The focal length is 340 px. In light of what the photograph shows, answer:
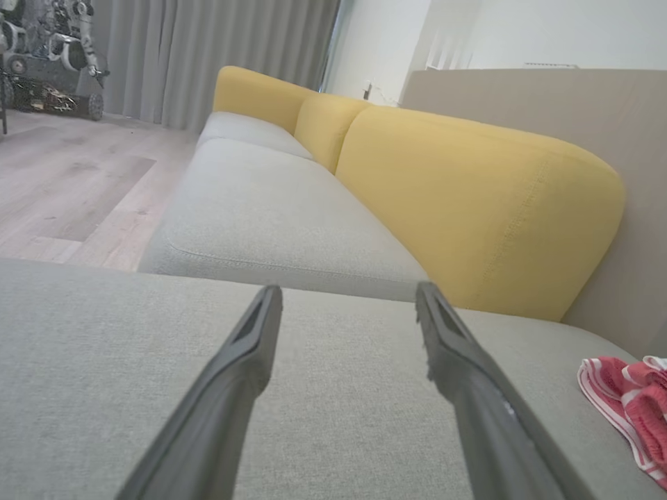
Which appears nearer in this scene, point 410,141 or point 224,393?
point 224,393

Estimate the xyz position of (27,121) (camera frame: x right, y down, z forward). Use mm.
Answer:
(-1939, -819, 2168)

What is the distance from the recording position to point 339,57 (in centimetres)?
301.7

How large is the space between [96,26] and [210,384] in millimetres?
3884

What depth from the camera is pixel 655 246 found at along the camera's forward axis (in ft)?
2.135

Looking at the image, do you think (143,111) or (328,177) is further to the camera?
(143,111)

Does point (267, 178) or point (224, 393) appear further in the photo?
point (267, 178)

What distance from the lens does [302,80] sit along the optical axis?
3.441 metres

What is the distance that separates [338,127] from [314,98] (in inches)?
34.82

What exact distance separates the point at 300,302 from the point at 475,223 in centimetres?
45.0

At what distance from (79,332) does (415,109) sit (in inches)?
66.87

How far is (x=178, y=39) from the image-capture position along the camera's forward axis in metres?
3.059

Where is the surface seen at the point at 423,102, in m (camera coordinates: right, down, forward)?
(0.427, -0.700, 1.616)

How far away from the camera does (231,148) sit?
1253 mm

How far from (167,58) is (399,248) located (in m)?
3.289

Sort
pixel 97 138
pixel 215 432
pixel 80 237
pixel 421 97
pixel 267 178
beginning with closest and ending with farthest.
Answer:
pixel 215 432, pixel 267 178, pixel 80 237, pixel 421 97, pixel 97 138

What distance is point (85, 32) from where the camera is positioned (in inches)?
99.75

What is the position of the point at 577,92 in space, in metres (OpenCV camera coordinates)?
(0.646, -0.420, 0.871)

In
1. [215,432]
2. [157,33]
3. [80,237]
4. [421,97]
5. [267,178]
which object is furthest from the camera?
[157,33]

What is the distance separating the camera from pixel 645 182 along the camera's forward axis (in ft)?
2.255

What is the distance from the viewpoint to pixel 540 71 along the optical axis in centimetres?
99.9

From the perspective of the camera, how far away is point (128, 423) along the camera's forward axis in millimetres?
217

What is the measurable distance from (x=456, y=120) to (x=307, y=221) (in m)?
0.533
